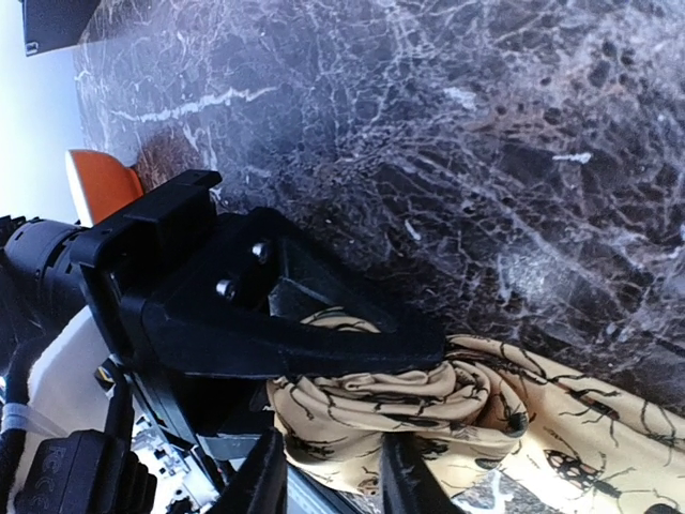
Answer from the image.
Prompt: How far is the loose coil @ <428, 396> from me, looking through this camera?
Response: Approx. 4 inches

Prompt: I'm trying to figure out if the point at <496, 130> or the point at <340, 324> is closer to the camera. Which?
Response: The point at <496, 130>

Prompt: How far away from the viewer does the point at <265, 477> sit?
Response: Approx. 3 inches

Prompt: The point at <489, 226> vs the point at <350, 203>: is the first one nearer the camera?
Response: Yes

